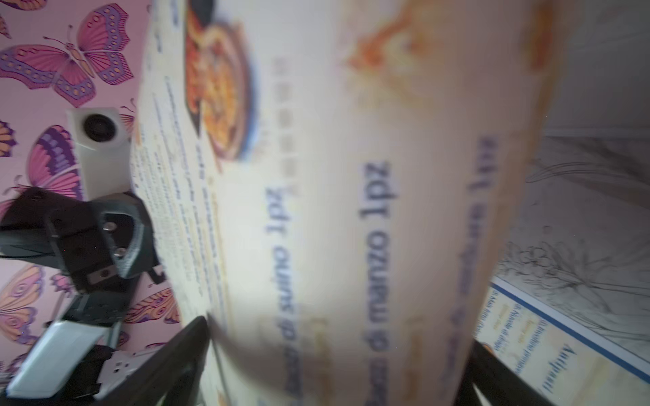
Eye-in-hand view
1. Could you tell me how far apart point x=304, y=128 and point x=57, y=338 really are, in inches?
About 16.8 in.
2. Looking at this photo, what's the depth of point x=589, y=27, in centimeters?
Approximately 18.9 cm.
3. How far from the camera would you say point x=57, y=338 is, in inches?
It's about 10.9 in away.
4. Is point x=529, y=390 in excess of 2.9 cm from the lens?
yes
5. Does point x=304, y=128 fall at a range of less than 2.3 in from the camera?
yes
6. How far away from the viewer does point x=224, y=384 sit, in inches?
3.7 in.
